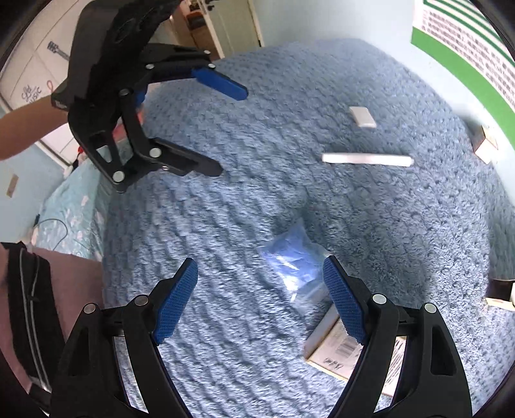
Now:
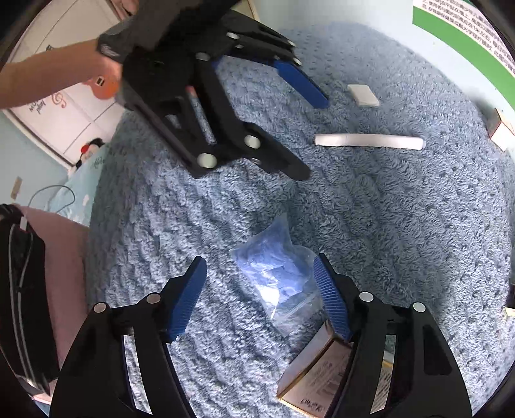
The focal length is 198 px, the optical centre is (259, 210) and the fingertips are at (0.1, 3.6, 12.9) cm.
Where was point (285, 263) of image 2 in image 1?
[304, 256]
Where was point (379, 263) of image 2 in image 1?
[373, 257]
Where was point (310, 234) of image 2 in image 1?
[320, 234]
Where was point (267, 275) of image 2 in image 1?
[290, 265]
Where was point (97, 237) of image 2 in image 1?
[115, 239]
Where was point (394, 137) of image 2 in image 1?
[387, 155]
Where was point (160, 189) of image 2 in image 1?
[184, 194]
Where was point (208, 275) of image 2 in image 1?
[236, 269]
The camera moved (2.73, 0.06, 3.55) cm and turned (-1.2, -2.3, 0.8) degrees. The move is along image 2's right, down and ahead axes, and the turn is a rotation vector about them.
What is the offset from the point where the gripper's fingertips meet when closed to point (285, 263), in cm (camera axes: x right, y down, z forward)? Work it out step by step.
Same point in image 1: (304, 256)
Lens distortion: small
Corrected for the turn = (304, 256) rotated by (1.2, 2.3, -0.8) degrees = (313, 251)
Disparity in x = 313 - 285 = 28 px
Pixels from centre = 313 - 259 = 54 px
Depth = (focal length · move right - pixels from centre · move ahead) / disparity = (198 · 2.73 - 54 · 3.55) / 28 = (540.54 - 191.7) / 28 = 348.84 / 28 = 12.5 cm
Right of the camera = (x - centre x) · depth / focal length = (285 - 259) · 12.5 / 198 = 1.6 cm
Down from the camera = (y - centre y) · depth / focal length = (263 - 210) · 12.5 / 198 = 3.3 cm
Offset = (right, down, depth) - fingertips = (1.6, 3.3, 12.5) - (0.1, 3.6, 12.9) = (1.5, -0.3, -0.4) cm
Between the fingers? yes
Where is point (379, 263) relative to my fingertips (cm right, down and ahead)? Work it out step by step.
Same point in image 1: (373, 257)
Lens distortion: significant, but it mostly cancels in the depth
Corrected for the turn = (373, 257) rotated by (1.2, 2.3, -0.8) degrees = (384, 252)
Disparity in y = 252 - 263 = -11 px
Pixels from centre = 252 - 210 = 42 px
Depth = (focal length · move down - pixels from centre · move ahead) / disparity = (198 · 0.06 - 42 · 3.55) / (-11) = (11.88 - 149.1) / (-11) = -137.22 / (-11) = 12.5 cm
Right of the camera ≈ 9.1 cm
Down from the camera ≈ 4.0 cm
Offset = (right, down, depth) - fingertips = (9.1, 4.0, 12.5) - (0.1, 3.6, 12.9) = (9.0, 0.4, -0.4) cm
Between the fingers? no
